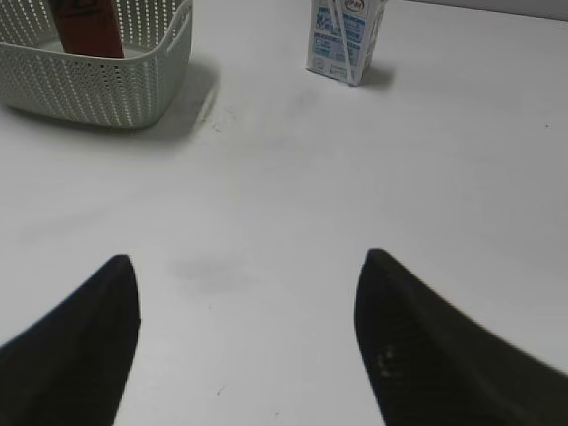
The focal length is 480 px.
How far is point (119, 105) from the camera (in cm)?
41.5
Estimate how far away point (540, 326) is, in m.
0.340
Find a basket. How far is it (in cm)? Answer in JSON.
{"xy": [87, 85], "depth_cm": 39.6}
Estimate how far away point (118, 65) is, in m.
0.376
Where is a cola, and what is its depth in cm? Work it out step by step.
Location: (84, 17)
Edge pixels: (55, 21), (113, 8)
Size in pixels = sqrt((113 - 55)^2 + (21 - 8)^2) = 59 px
True size ≈ 5.0 cm
Depth = focal length * true size / size in pixels = 480 * 5.0 / 59 = 40.7 cm
